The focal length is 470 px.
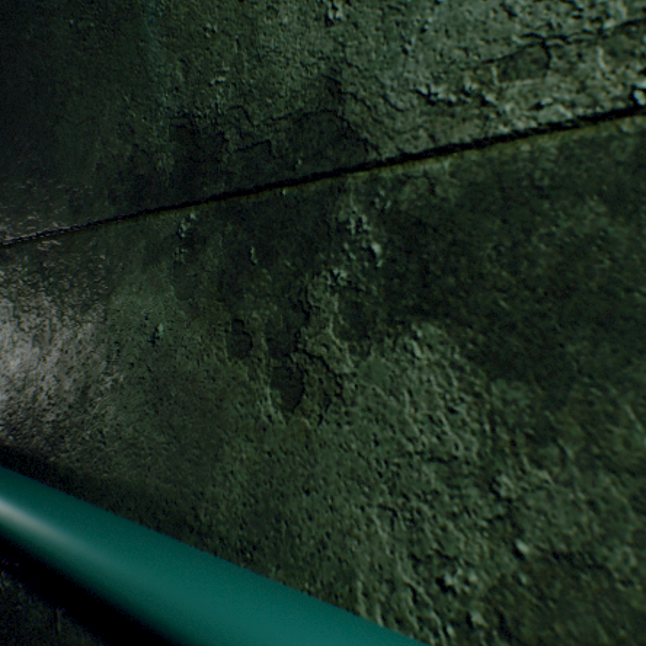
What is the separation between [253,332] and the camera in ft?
2.52

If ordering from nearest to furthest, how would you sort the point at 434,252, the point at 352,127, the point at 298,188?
the point at 434,252 < the point at 352,127 < the point at 298,188

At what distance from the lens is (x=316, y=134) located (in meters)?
0.74

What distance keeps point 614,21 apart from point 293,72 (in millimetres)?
464

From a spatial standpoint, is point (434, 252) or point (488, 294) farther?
point (434, 252)

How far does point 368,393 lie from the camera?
2.08ft

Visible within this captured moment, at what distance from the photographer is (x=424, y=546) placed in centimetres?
56

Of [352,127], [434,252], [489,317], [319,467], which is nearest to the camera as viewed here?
[489,317]

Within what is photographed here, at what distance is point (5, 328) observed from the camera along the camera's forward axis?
129 cm

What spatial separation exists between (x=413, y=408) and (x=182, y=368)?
45 centimetres

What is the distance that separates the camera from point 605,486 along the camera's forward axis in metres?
0.47

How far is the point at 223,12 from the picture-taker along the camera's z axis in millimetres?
837

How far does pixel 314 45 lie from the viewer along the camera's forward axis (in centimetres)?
73

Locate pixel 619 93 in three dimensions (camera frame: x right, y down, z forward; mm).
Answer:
(328, -255, 504)

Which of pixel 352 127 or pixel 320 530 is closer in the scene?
pixel 320 530

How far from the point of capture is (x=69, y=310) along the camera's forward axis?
43.8 inches

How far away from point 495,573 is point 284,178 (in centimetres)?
62

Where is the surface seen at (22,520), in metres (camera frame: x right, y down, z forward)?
(-0.50, 0.33, 0.80)

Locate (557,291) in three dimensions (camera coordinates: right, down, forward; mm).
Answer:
(262, -37, 525)

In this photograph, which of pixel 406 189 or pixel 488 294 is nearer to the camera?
pixel 488 294

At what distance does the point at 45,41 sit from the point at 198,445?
117 centimetres

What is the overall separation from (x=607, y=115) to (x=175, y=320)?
74cm

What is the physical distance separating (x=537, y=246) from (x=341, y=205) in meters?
0.29
